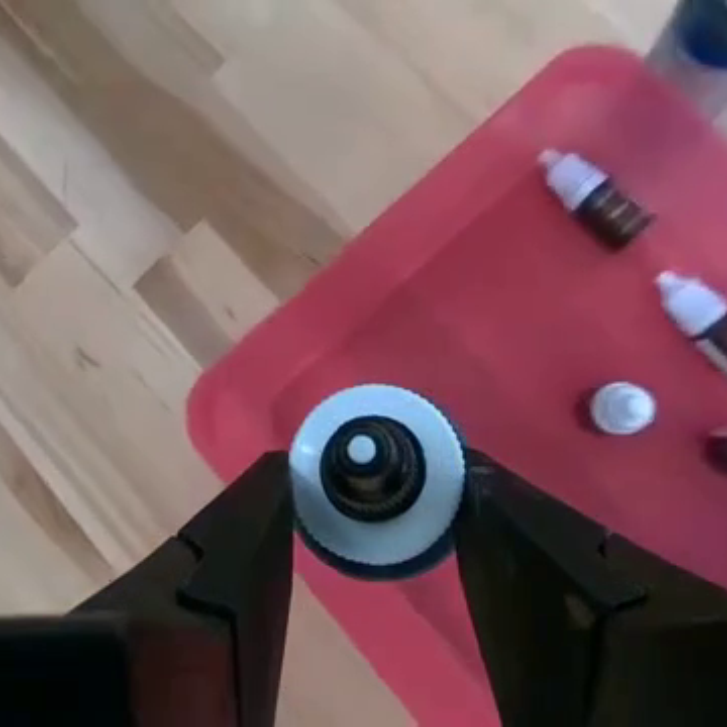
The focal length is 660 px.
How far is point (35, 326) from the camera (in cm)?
30.2
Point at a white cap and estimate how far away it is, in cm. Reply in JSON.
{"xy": [620, 400], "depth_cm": 21.9}
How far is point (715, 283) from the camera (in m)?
0.25
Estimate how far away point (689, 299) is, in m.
0.24
